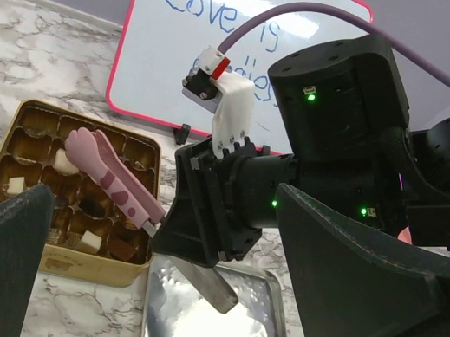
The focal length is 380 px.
- Taking max over x of the image's centre point and the gold tin at (43, 123), which would be picked, the centre or the object?
= the centre
- If this photo were printed on thin paper and viewed from the back against a light, which side would the gold tin at (43, 123) be on, left or right?
= right
